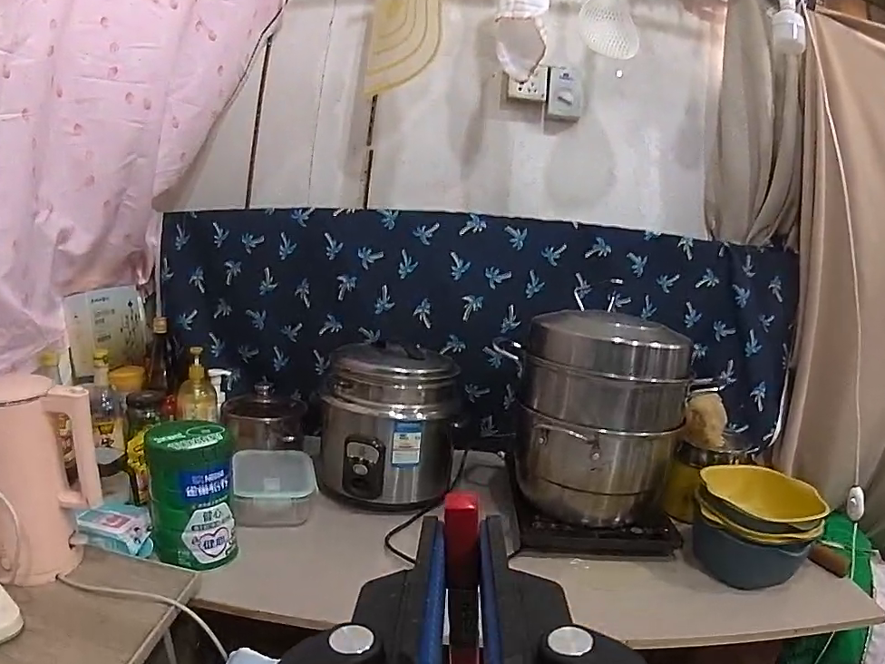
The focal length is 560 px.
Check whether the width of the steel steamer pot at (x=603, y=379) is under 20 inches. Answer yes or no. Yes
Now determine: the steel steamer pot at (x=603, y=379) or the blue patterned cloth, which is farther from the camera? The blue patterned cloth lies farther out.
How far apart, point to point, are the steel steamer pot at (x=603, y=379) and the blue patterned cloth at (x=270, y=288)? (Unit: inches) 29.1 inches
